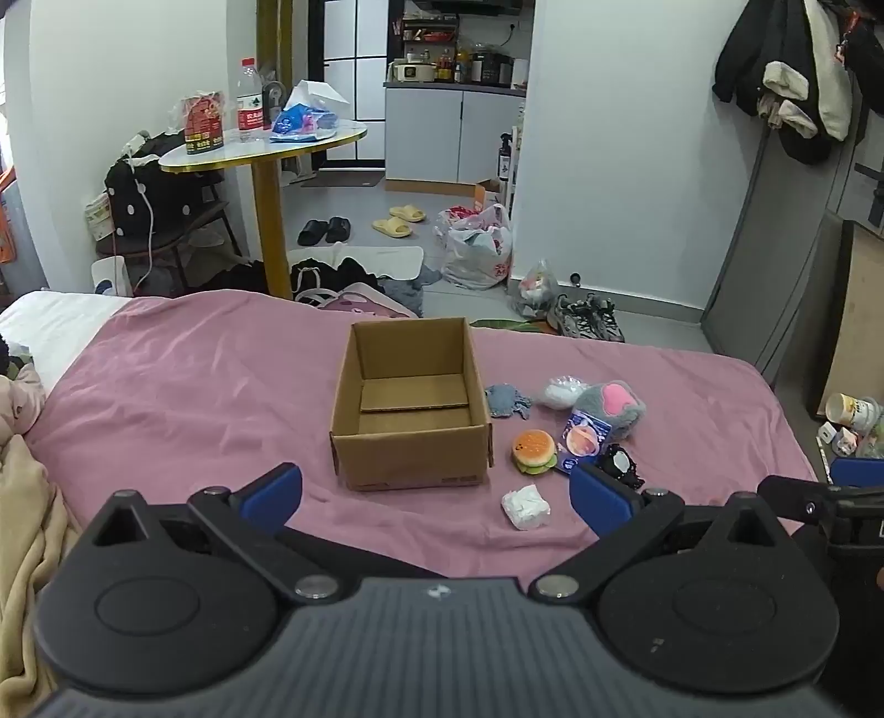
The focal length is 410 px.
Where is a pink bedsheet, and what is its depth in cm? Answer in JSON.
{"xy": [194, 392], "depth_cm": 52.2}
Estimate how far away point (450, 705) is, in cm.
3.7
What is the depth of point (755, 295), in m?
1.160
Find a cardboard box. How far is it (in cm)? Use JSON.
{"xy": [440, 437], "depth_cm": 37.1}
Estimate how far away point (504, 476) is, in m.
0.446
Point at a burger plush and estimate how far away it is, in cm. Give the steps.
Pixel: (532, 447)
Endpoints: (512, 452), (556, 452)
Span in the image = 556 - 512 = 44 px
Physical span ≈ 5.0 cm
Distance from the camera = focal length · physical span / span in the image = 410 · 5.0 / 44 = 46.6 cm
